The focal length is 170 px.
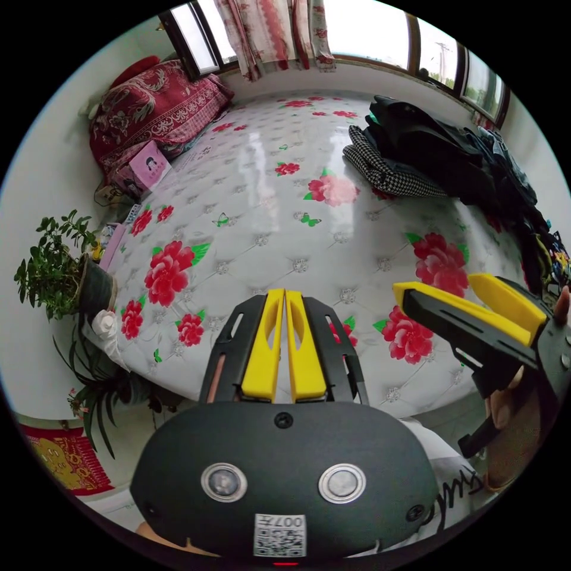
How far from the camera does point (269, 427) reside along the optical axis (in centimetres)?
4.4
